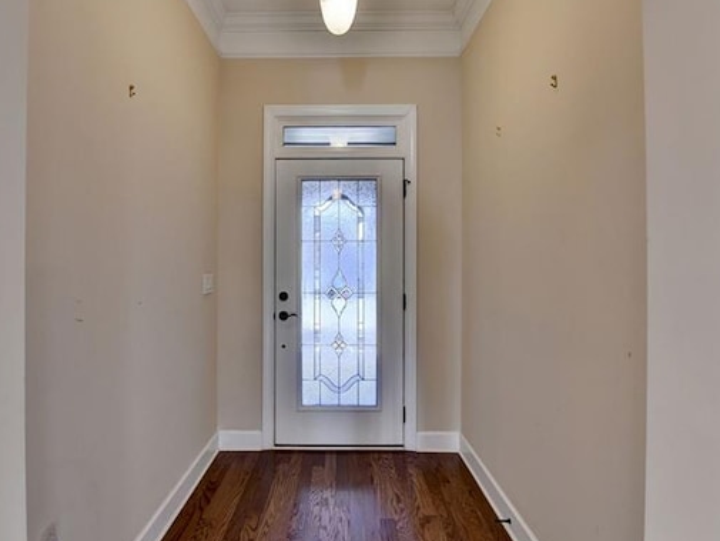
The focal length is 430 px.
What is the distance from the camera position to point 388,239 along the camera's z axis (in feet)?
9.41

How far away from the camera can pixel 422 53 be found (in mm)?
2834

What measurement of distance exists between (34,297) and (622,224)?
1.65 meters

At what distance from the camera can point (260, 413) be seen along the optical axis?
9.44 ft

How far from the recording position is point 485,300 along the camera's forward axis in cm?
241

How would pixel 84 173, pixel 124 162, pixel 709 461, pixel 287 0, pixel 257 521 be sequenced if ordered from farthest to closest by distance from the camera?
pixel 287 0 → pixel 257 521 → pixel 124 162 → pixel 84 173 → pixel 709 461

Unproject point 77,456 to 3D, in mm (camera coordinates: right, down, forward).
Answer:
(-896, 587, 1343)

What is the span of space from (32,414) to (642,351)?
164cm

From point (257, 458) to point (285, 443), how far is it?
217 mm

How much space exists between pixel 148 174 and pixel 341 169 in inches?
52.1

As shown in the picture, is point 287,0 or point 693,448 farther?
point 287,0

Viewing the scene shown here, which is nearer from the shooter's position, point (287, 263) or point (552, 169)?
point (552, 169)

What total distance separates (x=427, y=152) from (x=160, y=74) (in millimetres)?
1645

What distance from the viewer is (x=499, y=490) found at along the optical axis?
7.09ft

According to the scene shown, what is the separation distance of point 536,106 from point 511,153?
31cm

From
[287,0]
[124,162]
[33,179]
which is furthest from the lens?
[287,0]

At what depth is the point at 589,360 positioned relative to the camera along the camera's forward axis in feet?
4.69

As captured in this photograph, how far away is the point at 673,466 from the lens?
668 millimetres

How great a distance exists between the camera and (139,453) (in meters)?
1.75

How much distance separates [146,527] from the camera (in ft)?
5.86

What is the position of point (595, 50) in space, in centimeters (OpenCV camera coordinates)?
(74, -69, 138)

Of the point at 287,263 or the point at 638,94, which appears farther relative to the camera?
the point at 287,263

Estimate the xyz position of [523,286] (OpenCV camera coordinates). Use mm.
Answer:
(720, 69, 1922)
